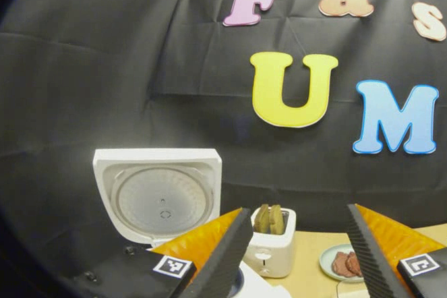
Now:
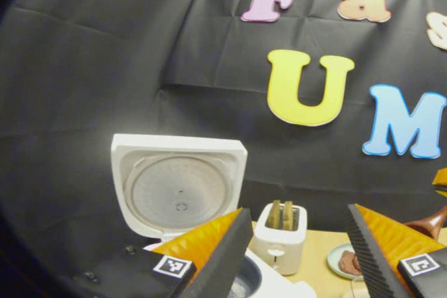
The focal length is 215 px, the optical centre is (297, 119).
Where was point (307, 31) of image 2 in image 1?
[289, 31]
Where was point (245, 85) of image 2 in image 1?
[230, 90]
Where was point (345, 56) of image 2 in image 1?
[329, 54]
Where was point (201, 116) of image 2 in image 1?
[191, 123]
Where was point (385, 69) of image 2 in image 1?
[371, 64]
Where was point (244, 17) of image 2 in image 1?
[225, 21]
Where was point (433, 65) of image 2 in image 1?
[421, 56]
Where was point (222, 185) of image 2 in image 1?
[202, 192]
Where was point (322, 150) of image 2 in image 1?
[311, 151]
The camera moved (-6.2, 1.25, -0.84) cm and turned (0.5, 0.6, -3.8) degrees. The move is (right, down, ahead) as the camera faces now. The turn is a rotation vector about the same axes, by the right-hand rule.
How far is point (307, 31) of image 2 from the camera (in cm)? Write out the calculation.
In image 1: (289, 31)
Lens distortion: too large to triangulate
Estimated depth ≈ 89.1 cm
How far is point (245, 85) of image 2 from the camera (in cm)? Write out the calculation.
In image 1: (230, 90)
Lens distortion: too large to triangulate
Estimated depth ≈ 88.4 cm
